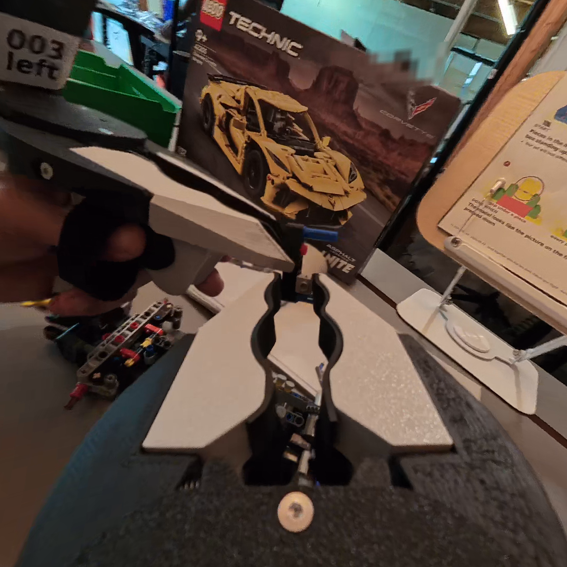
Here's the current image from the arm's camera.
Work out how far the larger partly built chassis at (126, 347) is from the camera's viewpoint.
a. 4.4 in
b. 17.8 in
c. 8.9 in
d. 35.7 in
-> c
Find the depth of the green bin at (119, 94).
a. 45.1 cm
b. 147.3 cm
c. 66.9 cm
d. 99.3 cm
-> a
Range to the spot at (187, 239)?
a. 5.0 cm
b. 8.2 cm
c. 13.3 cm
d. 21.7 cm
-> c
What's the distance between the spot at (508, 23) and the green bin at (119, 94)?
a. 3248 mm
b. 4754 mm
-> b
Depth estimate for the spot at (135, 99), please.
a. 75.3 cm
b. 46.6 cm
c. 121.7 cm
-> b
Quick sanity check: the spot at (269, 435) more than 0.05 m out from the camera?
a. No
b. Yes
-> b
